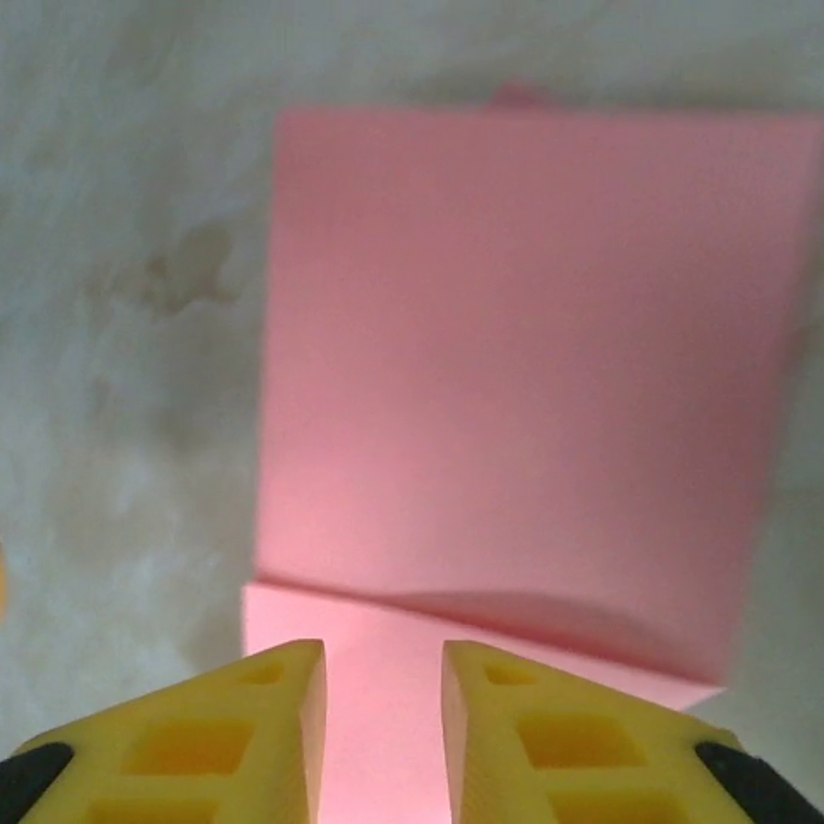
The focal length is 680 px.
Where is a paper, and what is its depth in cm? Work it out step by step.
Location: (531, 309)
Endpoints: (261, 449), (766, 482)
Apparent size = sqrt((766 - 261)^2 + (482 - 449)^2) = 506 px
True size ≈ 10.1 cm
Depth = focal length * true size / apparent size = 680 * 10.1 / 506 = 13.6 cm
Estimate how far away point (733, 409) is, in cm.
12.1
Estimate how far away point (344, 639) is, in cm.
14.9
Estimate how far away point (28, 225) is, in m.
0.27
